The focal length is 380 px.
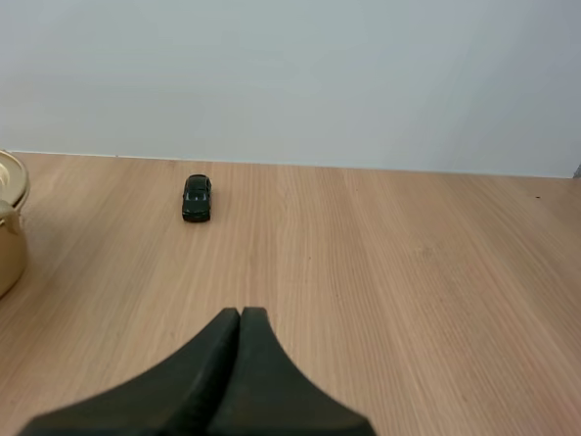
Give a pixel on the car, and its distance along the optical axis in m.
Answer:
(195, 198), 0.376 m

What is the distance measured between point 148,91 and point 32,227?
7.53 inches

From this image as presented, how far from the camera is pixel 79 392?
0.222 m

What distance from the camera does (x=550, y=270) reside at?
0.351m

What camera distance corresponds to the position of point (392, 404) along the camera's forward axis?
23.2 centimetres

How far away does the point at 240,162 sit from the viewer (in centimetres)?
48.5

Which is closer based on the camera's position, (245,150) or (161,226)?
(161,226)

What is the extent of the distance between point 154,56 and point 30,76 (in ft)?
0.469

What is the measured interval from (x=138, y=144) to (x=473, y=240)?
0.400 meters

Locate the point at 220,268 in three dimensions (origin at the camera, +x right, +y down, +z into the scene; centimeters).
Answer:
(-5.9, 4.3, 32.1)

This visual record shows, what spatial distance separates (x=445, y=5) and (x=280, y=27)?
0.172 meters

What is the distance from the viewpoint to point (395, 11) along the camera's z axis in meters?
0.393

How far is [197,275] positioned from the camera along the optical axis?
312 mm

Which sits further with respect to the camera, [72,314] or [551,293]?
[551,293]

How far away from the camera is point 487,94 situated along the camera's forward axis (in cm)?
44.7

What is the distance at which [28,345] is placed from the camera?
0.245 metres

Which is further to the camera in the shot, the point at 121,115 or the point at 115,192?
the point at 121,115

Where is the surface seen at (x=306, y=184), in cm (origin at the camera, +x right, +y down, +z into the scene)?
(1.9, -3.9, 45.1)
